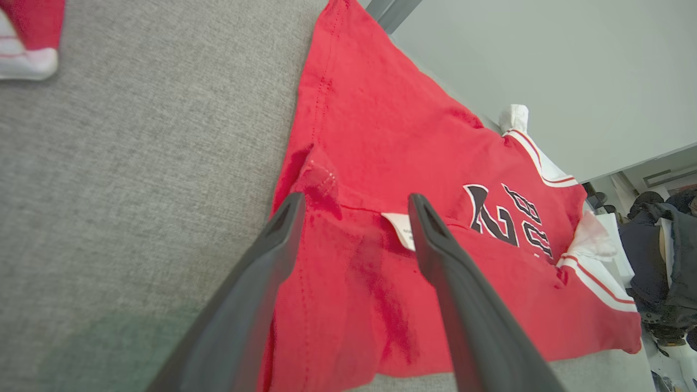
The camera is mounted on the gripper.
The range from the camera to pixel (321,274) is 4.7 inches.
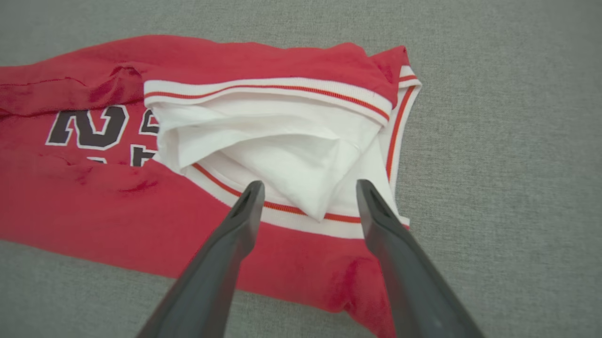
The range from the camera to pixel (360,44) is 7.3 inches.
